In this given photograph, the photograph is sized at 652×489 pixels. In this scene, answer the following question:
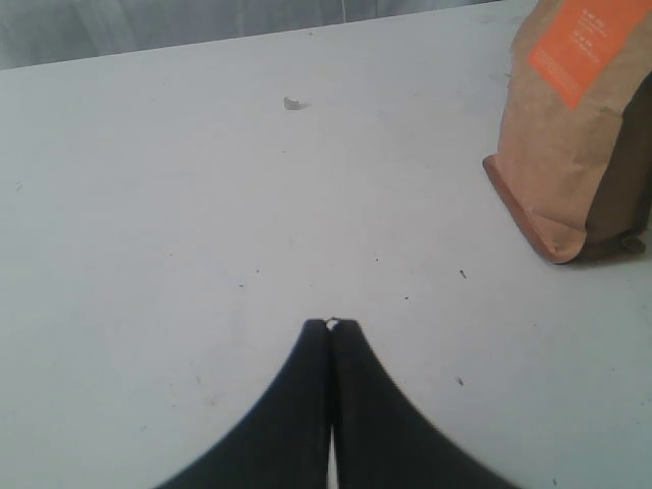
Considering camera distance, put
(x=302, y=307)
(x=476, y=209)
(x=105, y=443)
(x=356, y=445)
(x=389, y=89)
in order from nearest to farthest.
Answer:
(x=356, y=445) < (x=105, y=443) < (x=302, y=307) < (x=476, y=209) < (x=389, y=89)

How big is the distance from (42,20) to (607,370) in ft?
2.503

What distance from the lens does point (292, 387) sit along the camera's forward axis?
0.085 metres

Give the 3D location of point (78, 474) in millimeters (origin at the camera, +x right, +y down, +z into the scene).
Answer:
(-121, 124, 250)

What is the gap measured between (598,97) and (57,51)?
27.93 inches

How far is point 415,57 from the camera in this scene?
1.887 feet

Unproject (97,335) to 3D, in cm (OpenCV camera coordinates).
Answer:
(-14.2, 7.1, 31.5)

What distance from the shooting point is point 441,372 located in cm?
27.0

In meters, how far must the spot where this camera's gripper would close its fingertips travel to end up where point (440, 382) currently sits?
0.166

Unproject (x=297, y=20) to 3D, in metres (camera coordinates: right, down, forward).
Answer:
(-0.039, -0.294, 0.735)

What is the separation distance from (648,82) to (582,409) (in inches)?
6.28

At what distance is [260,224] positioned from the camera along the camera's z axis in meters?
0.377

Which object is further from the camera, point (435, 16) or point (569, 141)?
point (435, 16)

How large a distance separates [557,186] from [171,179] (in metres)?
0.304

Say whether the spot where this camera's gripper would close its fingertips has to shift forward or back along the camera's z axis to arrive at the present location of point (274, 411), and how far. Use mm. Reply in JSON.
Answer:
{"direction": "back", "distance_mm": 42}

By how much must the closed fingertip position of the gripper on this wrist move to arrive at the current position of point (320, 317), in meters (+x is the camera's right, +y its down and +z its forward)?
(-0.004, 0.026, 0.186)

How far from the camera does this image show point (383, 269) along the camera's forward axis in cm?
33.1

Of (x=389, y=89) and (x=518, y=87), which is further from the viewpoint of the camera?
(x=389, y=89)

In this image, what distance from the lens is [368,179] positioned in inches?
16.01

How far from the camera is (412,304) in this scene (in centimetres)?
30.7

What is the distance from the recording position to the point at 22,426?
0.896ft

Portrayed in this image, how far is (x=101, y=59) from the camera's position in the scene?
0.671m

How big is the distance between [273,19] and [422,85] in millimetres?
311

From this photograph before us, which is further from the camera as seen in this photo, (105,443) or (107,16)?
(107,16)

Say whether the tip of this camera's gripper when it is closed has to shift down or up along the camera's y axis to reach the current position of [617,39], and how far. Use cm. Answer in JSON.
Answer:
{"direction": "up", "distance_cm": 12.3}

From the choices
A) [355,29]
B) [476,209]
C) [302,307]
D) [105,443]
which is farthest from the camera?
[355,29]

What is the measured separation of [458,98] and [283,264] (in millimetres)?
265
